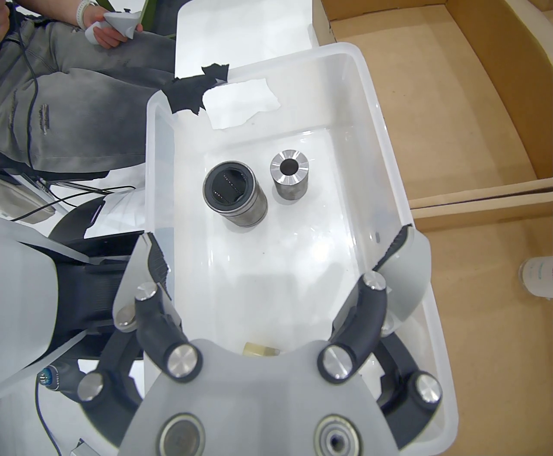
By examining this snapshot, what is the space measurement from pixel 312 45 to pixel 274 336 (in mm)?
392

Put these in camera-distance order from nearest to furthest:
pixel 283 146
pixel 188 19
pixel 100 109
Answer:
pixel 283 146 → pixel 188 19 → pixel 100 109

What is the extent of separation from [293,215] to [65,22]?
732 millimetres

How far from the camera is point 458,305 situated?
18.9cm

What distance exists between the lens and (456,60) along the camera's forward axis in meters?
0.240

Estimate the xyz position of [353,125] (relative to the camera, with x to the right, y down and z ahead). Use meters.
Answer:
(0.080, -0.089, 0.190)

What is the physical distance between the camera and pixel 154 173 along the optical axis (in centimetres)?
17.6

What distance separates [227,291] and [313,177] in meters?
0.168

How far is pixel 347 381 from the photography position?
0.175 ft

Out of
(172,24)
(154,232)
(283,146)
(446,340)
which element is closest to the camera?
(154,232)

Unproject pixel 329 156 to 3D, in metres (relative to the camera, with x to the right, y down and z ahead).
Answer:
(0.075, -0.077, 0.249)

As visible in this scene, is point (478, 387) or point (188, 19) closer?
point (478, 387)

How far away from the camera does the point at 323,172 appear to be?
9.70 inches

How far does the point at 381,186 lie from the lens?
15.3 centimetres

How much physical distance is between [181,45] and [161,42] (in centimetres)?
19.5

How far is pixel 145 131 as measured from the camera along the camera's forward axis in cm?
45.8

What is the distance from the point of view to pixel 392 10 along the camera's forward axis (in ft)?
0.895

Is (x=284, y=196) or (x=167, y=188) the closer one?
(x=167, y=188)

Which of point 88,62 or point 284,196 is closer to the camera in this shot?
point 284,196

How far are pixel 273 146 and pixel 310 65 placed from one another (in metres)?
0.102

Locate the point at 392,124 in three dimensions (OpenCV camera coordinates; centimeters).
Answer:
(15.0, -11.6, 24.0)

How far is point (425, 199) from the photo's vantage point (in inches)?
6.17

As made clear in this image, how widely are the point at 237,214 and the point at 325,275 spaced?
0.115 metres
